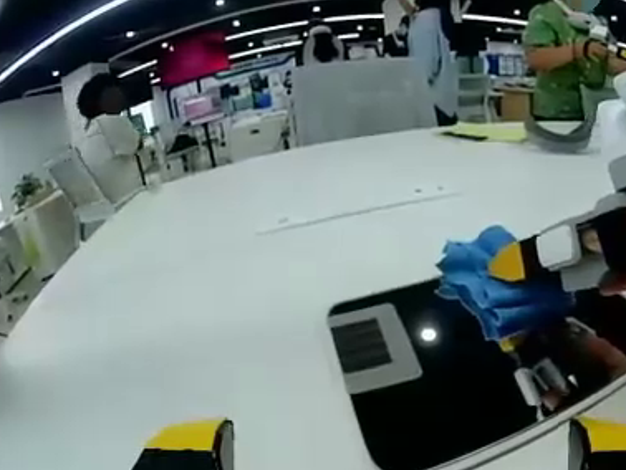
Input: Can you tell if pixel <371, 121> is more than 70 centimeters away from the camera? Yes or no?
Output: Yes
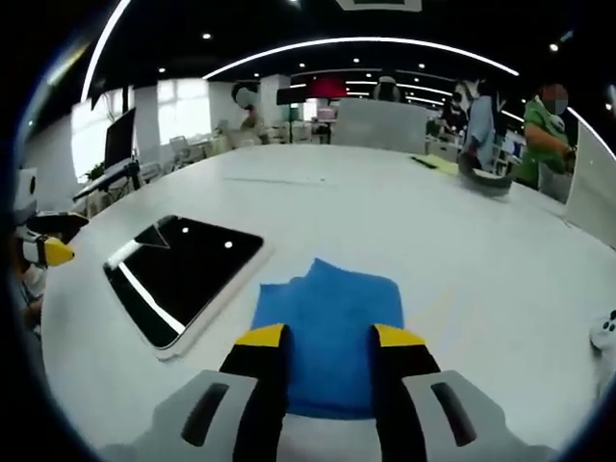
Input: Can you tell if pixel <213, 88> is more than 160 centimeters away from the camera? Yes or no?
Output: Yes
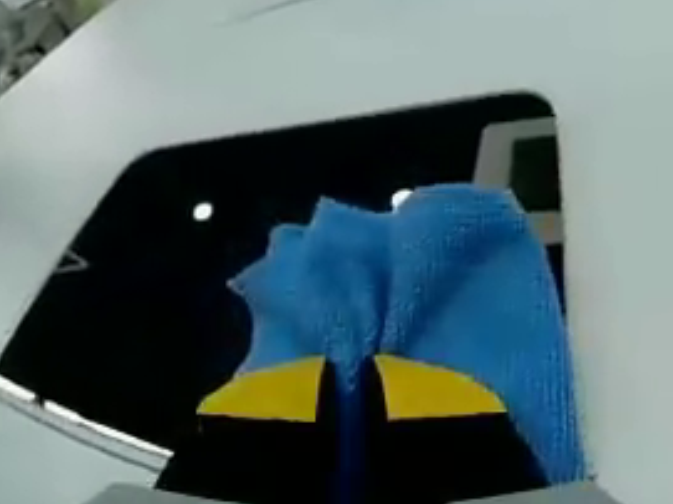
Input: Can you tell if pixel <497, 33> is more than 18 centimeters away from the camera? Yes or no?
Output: Yes
